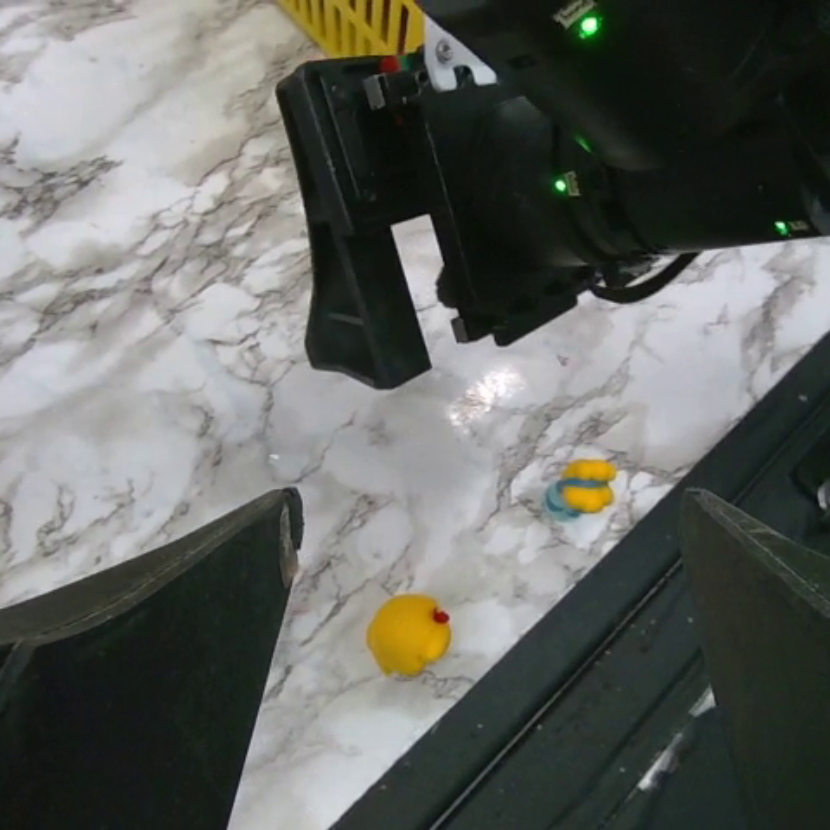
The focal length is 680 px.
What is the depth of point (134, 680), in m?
0.09
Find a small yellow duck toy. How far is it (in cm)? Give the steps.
Pixel: (410, 630)
Edges: (375, 658), (441, 608)
Size in pixels = sqrt((441 - 375)^2 + (658 - 608)^2) = 83 px
Physical size: about 4.1 cm
Distance from the camera = focal length * physical size / size in pixels = 680 * 4.1 / 83 = 33.6 cm
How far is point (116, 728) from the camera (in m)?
0.08
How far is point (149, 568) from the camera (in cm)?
10.0
